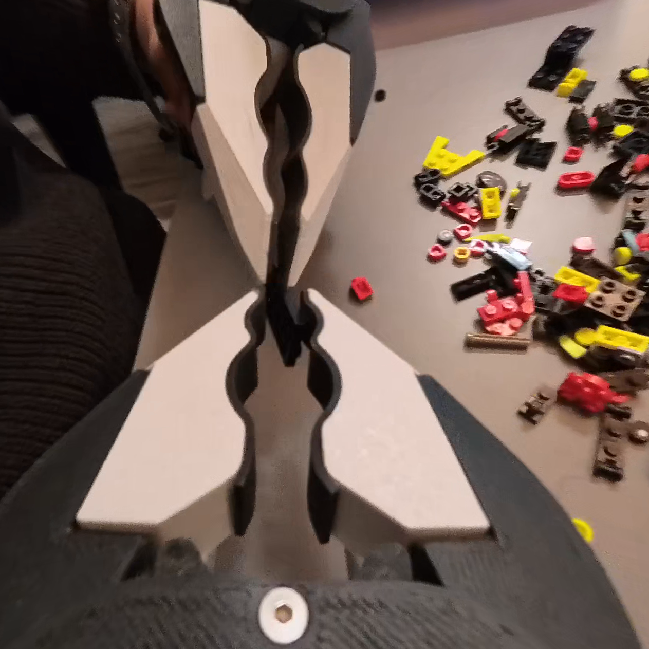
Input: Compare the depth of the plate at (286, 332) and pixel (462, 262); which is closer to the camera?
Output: the plate at (286, 332)
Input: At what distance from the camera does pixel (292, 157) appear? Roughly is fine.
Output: around 0.16 meters
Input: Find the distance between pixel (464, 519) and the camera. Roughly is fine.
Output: around 0.07 meters
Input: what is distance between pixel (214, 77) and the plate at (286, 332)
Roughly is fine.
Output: around 0.09 meters
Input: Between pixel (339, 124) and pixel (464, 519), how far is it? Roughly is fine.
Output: around 0.15 meters
